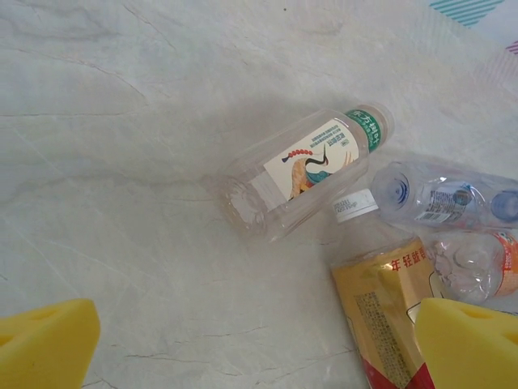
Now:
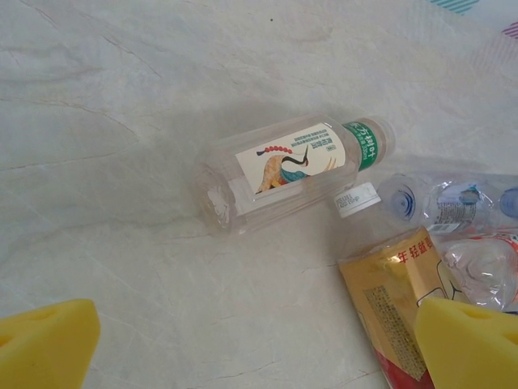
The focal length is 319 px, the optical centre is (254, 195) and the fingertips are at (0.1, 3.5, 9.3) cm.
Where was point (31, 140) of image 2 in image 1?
[46, 91]
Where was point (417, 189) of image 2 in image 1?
[412, 177]
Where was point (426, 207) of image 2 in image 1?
[420, 194]
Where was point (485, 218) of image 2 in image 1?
[475, 214]
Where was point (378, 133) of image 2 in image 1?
[379, 117]
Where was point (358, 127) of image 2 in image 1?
[361, 116]
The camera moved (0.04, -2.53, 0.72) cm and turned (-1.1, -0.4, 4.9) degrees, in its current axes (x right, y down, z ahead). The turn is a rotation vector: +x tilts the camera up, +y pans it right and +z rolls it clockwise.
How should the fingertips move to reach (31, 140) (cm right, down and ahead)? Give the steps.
Match in image 1: (46, 91)
Lens distortion: small
With the camera's turn undone = (46, 91) rotated by (1.1, 0.4, -4.9) degrees = (40, 103)
Shift in y = 103 − 140 = -37 px
Pixels from centre = 103 − 195 = -92 px
Depth = (focal length × move down − pixels from centre × move ahead) ÷ shift = (319 × (-2.53) − (-92) × 0.72) ÷ (-37) = (-807.07 − (-66.24)) ÷ (-37) = -740.83 ÷ (-37) = 20.0 cm
Right of the camera ≈ -14.2 cm
Down from the camera ≈ -3.5 cm
Offset = (right, down, depth) − fingertips = (-14.2, -3.5, 20.0) − (0.1, 3.5, 9.3) = (-14.3, -7.0, 10.7) cm
Between the fingers? no
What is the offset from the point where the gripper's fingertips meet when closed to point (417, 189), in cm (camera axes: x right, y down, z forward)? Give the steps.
Match in image 1: (412, 177)
Lens distortion: small
With the camera's turn undone = (412, 177) rotated by (1.1, 0.4, -4.9) degrees = (413, 157)
Shift in y = 157 − 189 = -32 px
Pixels from centre = 157 − 195 = -38 px
Depth = (focal length × move down − pixels from centre × move ahead) ÷ shift = (319 × (-2.53) − (-38) × 0.72) ÷ (-32) = (-807.07 − (-27.36)) ÷ (-32) = -779.71 ÷ (-32) = 24.4 cm
Right of the camera = (x − centre x) × depth ÷ focal length = (417 − 254) × 24.4 ÷ 319 = 12.5 cm
Down from the camera = (y − centre y) × depth ÷ focal length = (189 − 195) × 24.4 ÷ 319 = -0.5 cm
Offset = (right, down, depth) − fingertips = (12.5, -0.5, 24.4) − (0.1, 3.5, 9.3) = (12.4, -4.0, 15.1) cm
Between the fingers? no
